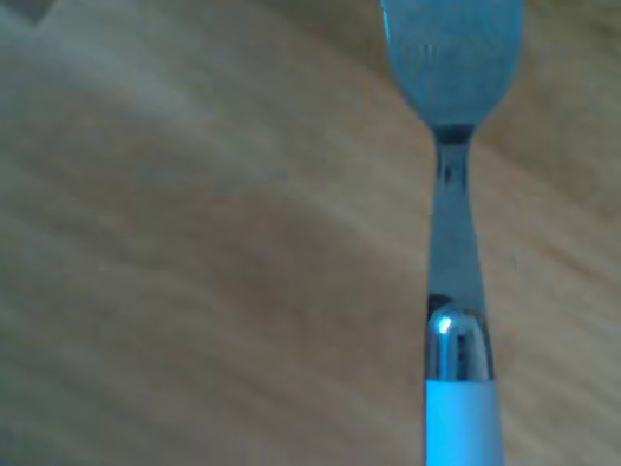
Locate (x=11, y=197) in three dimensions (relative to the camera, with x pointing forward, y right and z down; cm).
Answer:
(23.1, -9.7, -1.1)

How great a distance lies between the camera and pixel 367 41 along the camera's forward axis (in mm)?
232

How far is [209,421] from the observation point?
0.245 m

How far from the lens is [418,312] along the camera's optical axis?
23.8cm

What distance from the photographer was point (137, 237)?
0.756ft

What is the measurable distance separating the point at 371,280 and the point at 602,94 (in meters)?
0.097

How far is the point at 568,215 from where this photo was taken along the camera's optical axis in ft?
0.779

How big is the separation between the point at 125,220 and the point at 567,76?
0.151 meters

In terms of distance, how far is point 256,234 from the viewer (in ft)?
0.761

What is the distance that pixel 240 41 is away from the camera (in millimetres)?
229

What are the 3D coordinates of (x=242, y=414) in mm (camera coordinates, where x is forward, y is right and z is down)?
(245, -24, 63)

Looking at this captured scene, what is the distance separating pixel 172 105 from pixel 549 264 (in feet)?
0.442

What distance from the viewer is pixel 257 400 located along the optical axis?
9.56 inches

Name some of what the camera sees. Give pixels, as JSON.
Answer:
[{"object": "fork", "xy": [456, 266]}]

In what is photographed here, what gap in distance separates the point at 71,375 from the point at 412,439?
4.72 inches
